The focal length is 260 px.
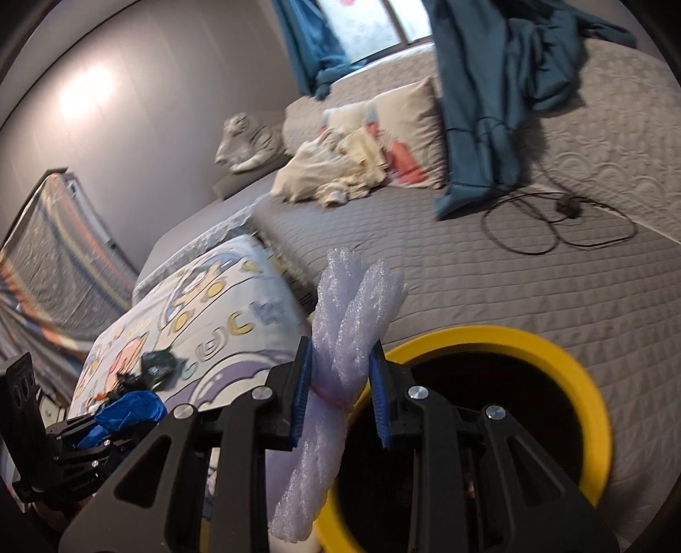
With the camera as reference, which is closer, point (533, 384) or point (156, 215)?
point (533, 384)

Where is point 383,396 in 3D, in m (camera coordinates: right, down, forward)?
(0.014, 0.039, 0.078)

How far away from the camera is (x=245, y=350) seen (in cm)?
31.9

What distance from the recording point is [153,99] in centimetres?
143.1

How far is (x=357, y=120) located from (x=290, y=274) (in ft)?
2.347

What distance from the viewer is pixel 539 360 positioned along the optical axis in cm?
19.3

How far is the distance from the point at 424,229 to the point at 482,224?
141 millimetres

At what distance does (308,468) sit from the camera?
87 millimetres

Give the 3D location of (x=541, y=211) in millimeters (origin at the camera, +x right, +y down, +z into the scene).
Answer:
(493, -160, 488)

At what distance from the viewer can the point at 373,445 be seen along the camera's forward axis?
0.213 meters

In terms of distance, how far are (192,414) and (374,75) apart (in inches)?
52.70

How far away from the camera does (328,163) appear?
92.5 centimetres

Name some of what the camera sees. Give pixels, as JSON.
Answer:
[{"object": "blue bag", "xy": [128, 409]}]

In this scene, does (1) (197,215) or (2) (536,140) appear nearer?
(2) (536,140)

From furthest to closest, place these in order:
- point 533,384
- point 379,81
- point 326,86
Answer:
point 326,86 → point 379,81 → point 533,384

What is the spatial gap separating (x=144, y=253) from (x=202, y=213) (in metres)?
0.788

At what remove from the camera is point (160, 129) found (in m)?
1.601

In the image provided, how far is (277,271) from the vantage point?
669 mm
